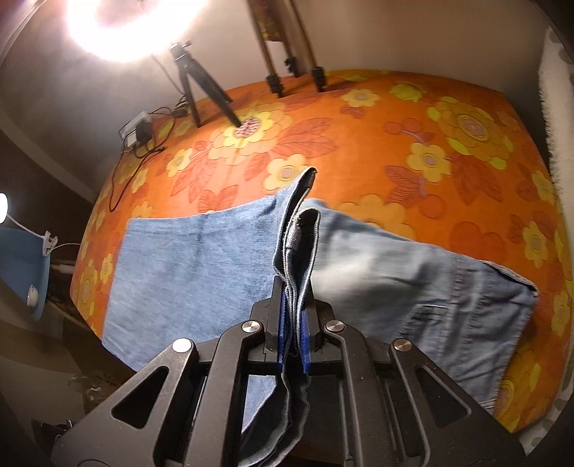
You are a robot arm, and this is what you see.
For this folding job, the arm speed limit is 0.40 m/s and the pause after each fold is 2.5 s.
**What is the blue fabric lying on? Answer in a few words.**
A table with an orange covering

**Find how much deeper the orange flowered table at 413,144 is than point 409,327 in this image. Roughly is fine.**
~11 cm

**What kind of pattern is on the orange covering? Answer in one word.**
Floral

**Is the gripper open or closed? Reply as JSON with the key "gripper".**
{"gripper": "closed"}

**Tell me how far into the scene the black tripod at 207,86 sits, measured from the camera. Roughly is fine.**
~32 cm

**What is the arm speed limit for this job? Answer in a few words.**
0.40 m/s

